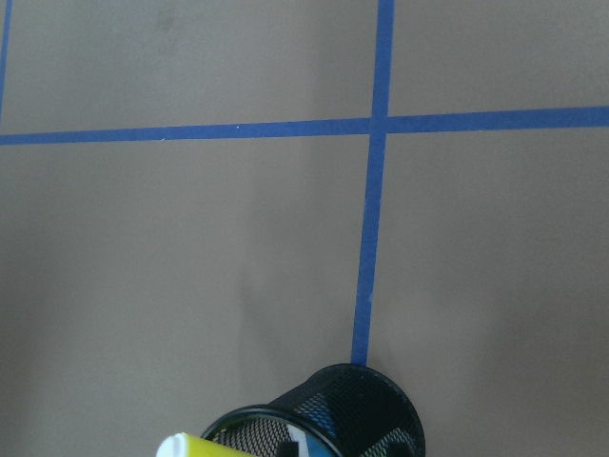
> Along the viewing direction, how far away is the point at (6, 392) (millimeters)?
412
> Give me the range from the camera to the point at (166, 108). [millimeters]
341
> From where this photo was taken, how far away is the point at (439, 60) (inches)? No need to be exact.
10
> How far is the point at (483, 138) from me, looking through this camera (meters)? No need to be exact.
0.24
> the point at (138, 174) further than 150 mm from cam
yes
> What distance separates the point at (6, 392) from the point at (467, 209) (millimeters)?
441
